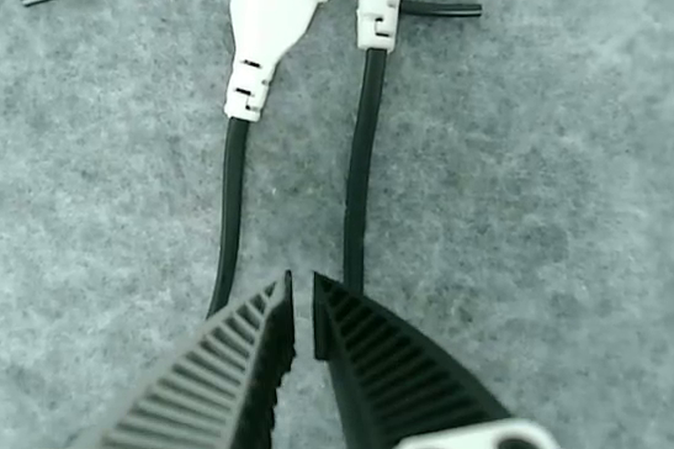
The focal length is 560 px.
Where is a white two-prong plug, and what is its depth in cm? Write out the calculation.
Pixel: (270, 14)
Endpoints: (230, 7), (314, 10)
Apparent size = sqrt((314 - 230)^2 + (10 - 7)^2) = 84 px
Actual size ≈ 1.7 cm
Distance = focal length * actual size / apparent size = 560 * 1.7 / 84 = 11.3 cm
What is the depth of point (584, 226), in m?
0.129
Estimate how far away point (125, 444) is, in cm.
7.5
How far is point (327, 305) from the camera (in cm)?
10.7
